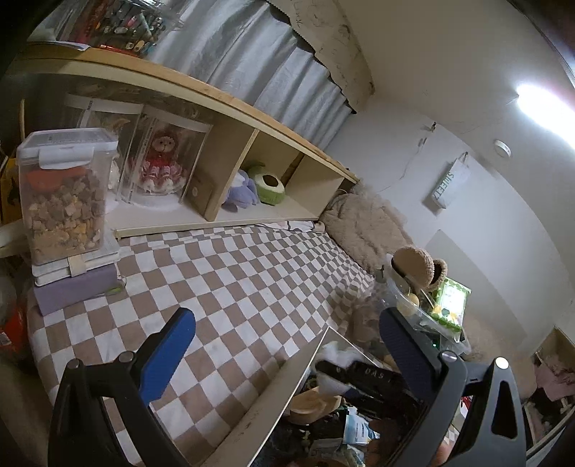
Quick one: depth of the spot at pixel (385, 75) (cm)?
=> 88.3cm.
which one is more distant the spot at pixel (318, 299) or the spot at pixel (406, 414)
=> The spot at pixel (318, 299).
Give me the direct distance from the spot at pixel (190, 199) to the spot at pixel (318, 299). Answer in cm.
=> 43.9cm.
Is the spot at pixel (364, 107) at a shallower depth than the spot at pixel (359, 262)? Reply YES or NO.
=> NO.
